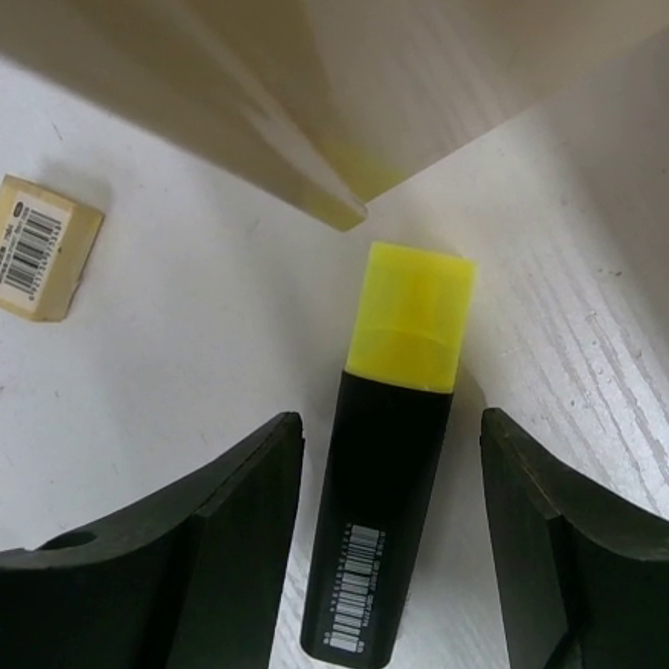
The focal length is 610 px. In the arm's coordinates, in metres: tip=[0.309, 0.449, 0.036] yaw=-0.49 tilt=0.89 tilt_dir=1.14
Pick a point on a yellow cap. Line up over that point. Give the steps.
Yellow cap: at (407, 339)
Going straight down, the gripper lands at: (391, 421)
Error right in the picture ≈ 0.005 m
Error up in the picture ≈ 0.021 m
Picture right, in the arm's axes = (cos(yaw), sin(yaw)) = (cos(-0.49), sin(-0.49)) = (0.882, -0.471)
Picture up, in the arm's axes = (-sin(yaw), cos(yaw)) = (0.471, 0.882)
Move = error right * picture right + error up * picture up = 0.005 * (0.882, -0.471) + 0.021 * (0.471, 0.882) = (0.014, 0.016) m
New position = tip + move = (0.309, 0.449) + (0.014, 0.016) = (0.323, 0.465) m
Distance to move = sqrt(0.014^2 + 0.016^2) = 0.021 m
Lined up already (within 0.02 m)? 0.021 >= 0.02, so no
